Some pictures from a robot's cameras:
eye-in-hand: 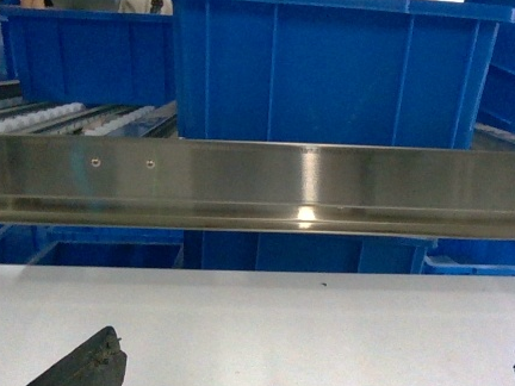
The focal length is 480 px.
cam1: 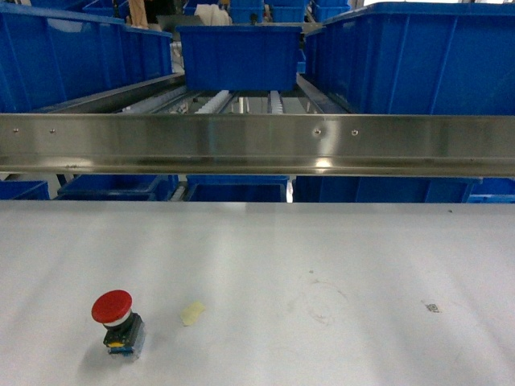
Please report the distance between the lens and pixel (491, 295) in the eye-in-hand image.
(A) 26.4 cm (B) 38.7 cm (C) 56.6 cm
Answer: C
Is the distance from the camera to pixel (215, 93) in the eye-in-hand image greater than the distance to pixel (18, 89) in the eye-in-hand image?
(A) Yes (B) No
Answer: B
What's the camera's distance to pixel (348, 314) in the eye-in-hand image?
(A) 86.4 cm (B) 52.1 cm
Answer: B
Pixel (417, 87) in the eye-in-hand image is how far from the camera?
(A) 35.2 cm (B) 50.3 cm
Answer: B
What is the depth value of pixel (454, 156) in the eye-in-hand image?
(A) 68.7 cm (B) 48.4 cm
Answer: B
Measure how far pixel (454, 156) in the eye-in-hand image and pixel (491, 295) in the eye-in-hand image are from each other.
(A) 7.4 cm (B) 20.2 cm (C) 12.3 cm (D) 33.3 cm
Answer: B
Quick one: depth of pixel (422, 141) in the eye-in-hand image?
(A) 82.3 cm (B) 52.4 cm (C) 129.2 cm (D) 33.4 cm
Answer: B
